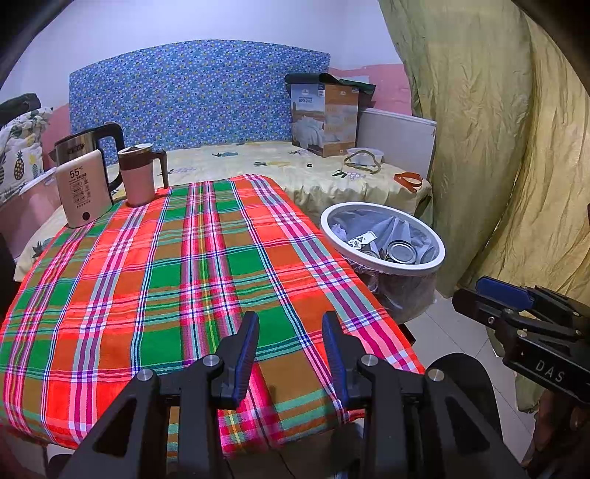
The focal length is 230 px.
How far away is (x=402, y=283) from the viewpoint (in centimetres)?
31.9

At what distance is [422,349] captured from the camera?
74.3 cm

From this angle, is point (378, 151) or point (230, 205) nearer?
point (230, 205)

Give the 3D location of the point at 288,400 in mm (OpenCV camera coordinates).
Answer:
(-3, 110, 151)

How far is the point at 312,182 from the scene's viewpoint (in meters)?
0.817

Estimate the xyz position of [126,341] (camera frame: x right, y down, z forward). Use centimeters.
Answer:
(-16.5, 8.3, 17.0)

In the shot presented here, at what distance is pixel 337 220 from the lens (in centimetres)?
46.4

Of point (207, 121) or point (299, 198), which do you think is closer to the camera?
point (299, 198)

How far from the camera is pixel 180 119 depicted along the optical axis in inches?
46.00

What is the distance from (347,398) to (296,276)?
213 mm

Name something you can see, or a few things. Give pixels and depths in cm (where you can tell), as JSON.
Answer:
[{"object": "white warmer", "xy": [84, 188]}, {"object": "plaid tablecloth", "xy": [177, 273], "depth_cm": 26.2}]

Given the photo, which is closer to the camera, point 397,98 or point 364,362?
point 364,362

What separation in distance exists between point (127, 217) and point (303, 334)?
432mm

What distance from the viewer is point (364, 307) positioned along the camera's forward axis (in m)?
0.240

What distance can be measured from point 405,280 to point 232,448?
31.3 cm

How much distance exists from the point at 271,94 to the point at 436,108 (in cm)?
111.9

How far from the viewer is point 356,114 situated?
127.6 centimetres

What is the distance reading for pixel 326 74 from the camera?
3.233 ft
